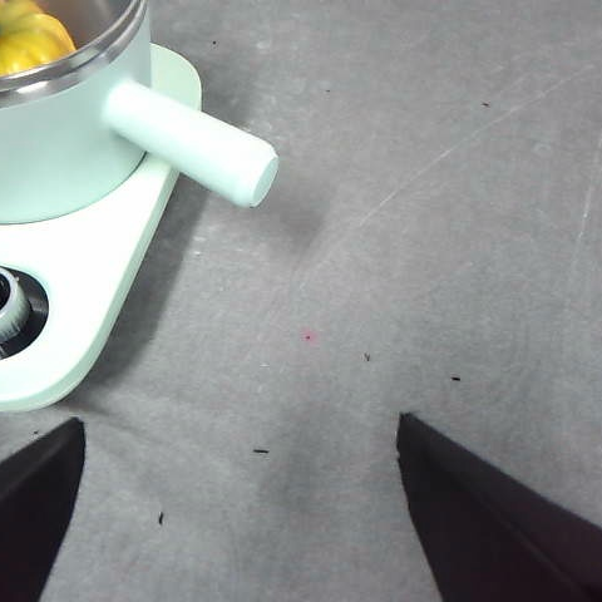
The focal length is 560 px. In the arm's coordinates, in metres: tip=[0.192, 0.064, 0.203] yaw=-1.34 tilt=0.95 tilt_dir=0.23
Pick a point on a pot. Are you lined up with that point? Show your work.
Pot: at (30, 144)
Going straight down, the gripper lands at: (236, 566)
Gap right in the image ≈ -0.096 m
Gap up in the image ≈ 0.157 m
Image right, in the arm's axes = (cos(yaw), sin(yaw)) = (cos(-1.34), sin(-1.34)) = (0.229, -0.973)
Image up, in the arm's axes = (-sin(yaw), cos(yaw)) = (0.973, 0.229)
Move = gap right * image right + gap up * image up = -0.096 * (0.229, -0.973) + 0.157 * (0.973, 0.229) = (0.131, 0.129) m
Goal = tip + move = (0.192, 0.064) + (0.131, 0.129) = (0.323, 0.193) m
Distance to move = sqrt(0.131^2 + 0.129^2) = 0.184 m
Lined up (within 0.02 m)? 0.184 >= 0.02, so no
